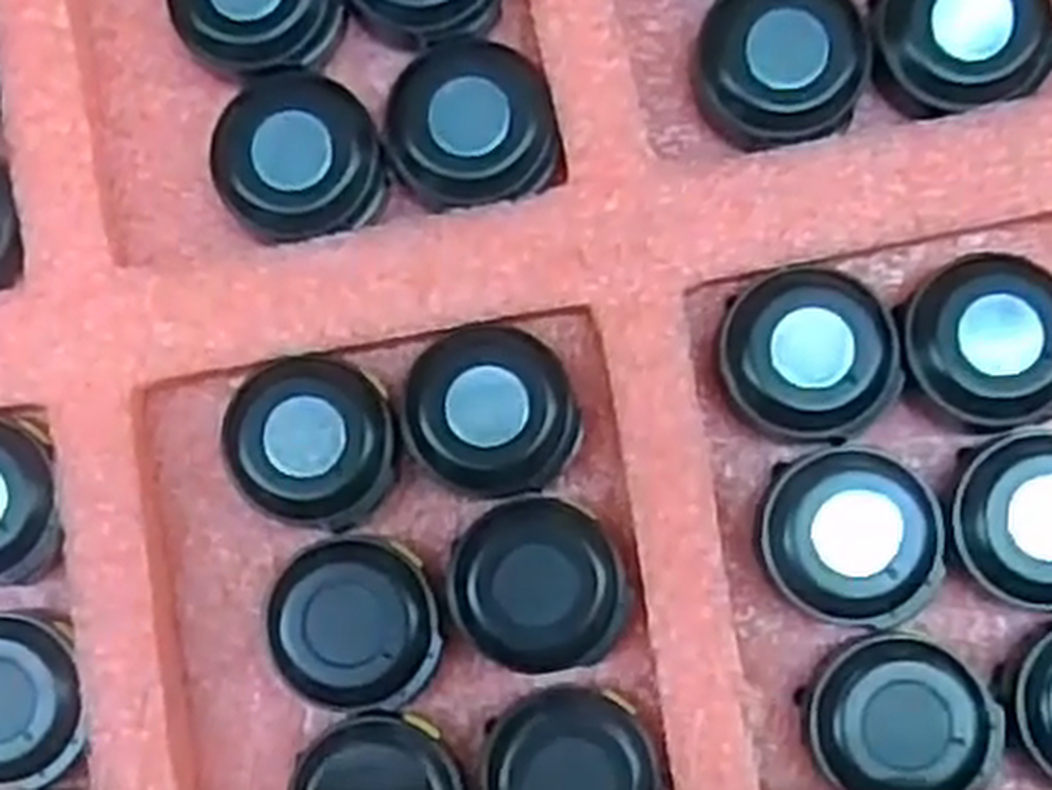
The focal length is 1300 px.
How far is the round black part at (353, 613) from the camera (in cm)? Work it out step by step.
Opposite edges: (264, 623), (442, 623)
Actual size ~ 3.1 cm
Apparent size = 442 - 264 = 178 px
Distance = focal length * actual size / apparent size = 1300 * 3.1 / 178 = 22.6 cm
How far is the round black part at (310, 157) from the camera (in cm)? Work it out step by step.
Opposite edges: (209, 164), (386, 164)
Actual size ~ 3.1 cm
Apparent size = 386 - 209 = 177 px
Distance = focal length * actual size / apparent size = 1300 * 3.1 / 177 = 22.8 cm
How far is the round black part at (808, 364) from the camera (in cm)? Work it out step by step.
Opposite edges: (714, 353), (899, 353)
Actual size ~ 3.2 cm
Apparent size = 899 - 714 = 185 px
Distance = focal length * actual size / apparent size = 1300 * 3.2 / 185 = 22.5 cm
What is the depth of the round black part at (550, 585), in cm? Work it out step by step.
Opposite edges: (447, 585), (630, 585)
Actual size ~ 3.1 cm
Apparent size = 630 - 447 = 183 px
Distance = focal length * actual size / apparent size = 1300 * 3.1 / 183 = 22.0 cm
